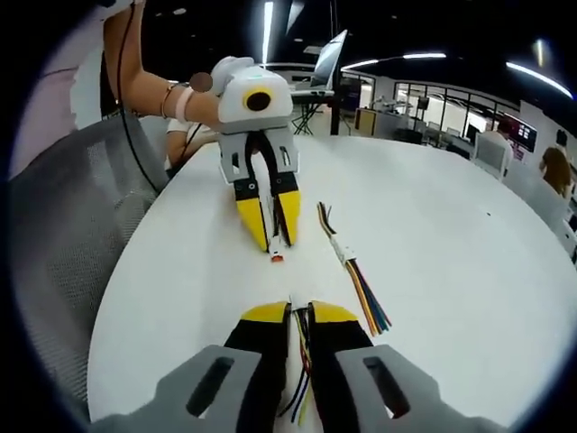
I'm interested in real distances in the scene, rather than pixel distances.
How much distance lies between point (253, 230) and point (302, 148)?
337mm

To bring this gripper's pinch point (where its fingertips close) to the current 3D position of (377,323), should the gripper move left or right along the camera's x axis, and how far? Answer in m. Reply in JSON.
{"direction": "right", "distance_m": 0.045}

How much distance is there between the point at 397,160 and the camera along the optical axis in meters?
0.417

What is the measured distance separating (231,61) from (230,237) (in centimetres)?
18.1

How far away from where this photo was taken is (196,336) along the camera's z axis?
0.097m

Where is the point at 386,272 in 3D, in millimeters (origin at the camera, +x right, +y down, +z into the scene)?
(78, 46, 145)

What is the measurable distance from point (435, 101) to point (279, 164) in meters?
6.176

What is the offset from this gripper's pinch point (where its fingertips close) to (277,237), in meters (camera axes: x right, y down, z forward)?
(-0.028, -0.038, 0.049)

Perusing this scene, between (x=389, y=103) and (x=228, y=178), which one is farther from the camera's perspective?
(x=389, y=103)

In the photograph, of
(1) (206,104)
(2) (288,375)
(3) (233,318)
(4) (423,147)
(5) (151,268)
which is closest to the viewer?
(2) (288,375)

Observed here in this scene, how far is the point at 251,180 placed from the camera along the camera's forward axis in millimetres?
170

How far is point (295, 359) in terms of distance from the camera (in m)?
0.093

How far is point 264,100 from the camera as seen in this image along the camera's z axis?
0.481ft

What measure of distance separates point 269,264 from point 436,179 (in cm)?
40.2

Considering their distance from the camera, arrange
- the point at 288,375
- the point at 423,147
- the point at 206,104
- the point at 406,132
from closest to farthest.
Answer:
1. the point at 288,375
2. the point at 206,104
3. the point at 423,147
4. the point at 406,132

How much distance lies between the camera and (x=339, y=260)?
6.24 inches

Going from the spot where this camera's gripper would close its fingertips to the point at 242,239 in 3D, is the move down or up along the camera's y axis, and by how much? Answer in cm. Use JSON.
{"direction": "up", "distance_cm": 3.6}

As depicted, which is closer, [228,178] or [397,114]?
[228,178]

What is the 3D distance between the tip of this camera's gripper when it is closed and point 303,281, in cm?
1.6

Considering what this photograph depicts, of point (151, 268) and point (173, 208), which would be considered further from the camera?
point (173, 208)

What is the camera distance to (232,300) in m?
0.124

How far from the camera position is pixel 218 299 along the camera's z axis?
0.405ft

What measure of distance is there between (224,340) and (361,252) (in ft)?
0.443

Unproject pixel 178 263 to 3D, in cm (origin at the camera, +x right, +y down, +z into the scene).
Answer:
(-10.7, 4.1, 14.7)

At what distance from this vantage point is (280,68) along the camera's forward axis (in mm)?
4493

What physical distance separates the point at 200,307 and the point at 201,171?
0.923 ft

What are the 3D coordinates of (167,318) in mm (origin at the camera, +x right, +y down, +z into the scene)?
(-95, 74, 103)
